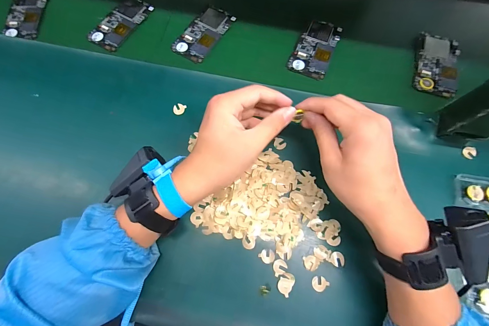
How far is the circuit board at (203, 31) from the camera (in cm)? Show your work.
Endpoints: (222, 10), (184, 56)
True size ≈ 10.9 cm
Apparent size = √((222 - 184)² + (56 - 10)²) = 60 px
Focal length ≈ 250 px
Depth = focal length × true size / apparent size = 250 × 10.9 / 60 = 45.4 cm
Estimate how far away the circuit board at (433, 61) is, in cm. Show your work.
Endpoints: (439, 36), (433, 94)
True size ≈ 10.1 cm
Apparent size = √((439 - 433)² + (94 - 36)²) = 58 px
Depth = focal length × true size / apparent size = 250 × 10.1 / 58 = 43.5 cm
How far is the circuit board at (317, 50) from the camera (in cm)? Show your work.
Endpoints: (325, 22), (303, 75)
True size ≈ 10.1 cm
Apparent size = √((325 - 303)² + (75 - 22)²) = 57 px
Depth = focal length × true size / apparent size = 250 × 10.1 / 57 = 44.3 cm
